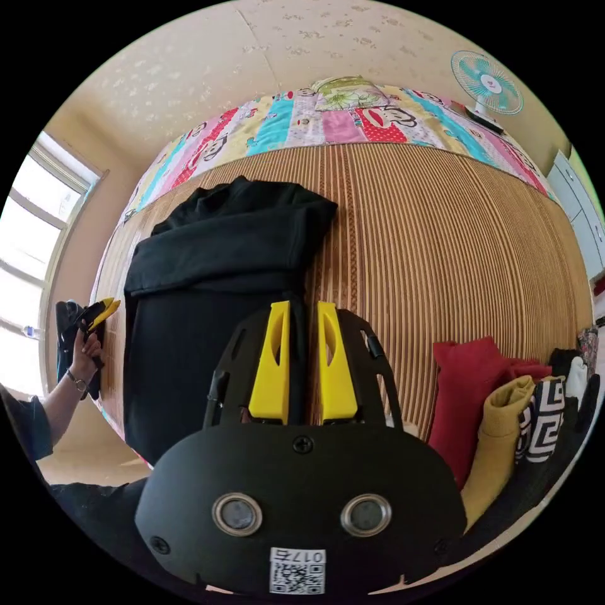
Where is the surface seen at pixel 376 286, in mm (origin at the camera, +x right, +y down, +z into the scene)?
(115, -36, 265)

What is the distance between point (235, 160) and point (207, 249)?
0.39 metres

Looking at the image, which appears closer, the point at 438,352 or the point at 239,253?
the point at 438,352

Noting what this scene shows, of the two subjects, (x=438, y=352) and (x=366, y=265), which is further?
(x=366, y=265)

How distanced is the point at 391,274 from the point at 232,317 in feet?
0.91

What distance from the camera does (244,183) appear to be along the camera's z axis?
352 mm

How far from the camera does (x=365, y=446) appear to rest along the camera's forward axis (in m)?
0.04

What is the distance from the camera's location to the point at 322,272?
0.954 ft

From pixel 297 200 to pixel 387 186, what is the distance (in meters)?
0.20

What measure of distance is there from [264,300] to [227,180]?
1.384 feet

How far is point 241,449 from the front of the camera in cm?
4.3

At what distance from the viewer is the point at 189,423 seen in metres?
0.26

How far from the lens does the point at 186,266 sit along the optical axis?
32.0 cm

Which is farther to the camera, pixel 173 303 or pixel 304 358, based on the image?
pixel 173 303

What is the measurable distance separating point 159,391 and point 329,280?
433 mm

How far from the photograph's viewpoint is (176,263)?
328 millimetres

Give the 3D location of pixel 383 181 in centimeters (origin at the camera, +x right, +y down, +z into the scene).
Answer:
(17.5, -27.9, 30.4)

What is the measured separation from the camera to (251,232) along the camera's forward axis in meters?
0.30

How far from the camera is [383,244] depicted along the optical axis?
27.7cm

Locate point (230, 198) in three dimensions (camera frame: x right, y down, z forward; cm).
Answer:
(-17.4, -26.4, 35.3)

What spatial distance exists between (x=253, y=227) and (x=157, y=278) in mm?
273
